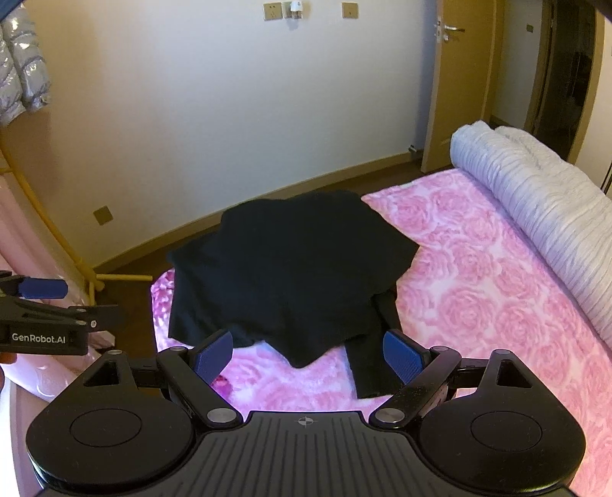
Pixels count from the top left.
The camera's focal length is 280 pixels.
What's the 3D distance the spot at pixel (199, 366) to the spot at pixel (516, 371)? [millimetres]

109 mm

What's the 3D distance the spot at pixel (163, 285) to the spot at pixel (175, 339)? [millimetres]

115 mm

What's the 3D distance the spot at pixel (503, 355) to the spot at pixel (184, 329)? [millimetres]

422 mm

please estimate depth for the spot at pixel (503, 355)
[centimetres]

7 cm

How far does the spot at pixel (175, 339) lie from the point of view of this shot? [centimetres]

40 cm

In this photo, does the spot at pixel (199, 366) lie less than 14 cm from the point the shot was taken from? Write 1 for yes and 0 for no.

1

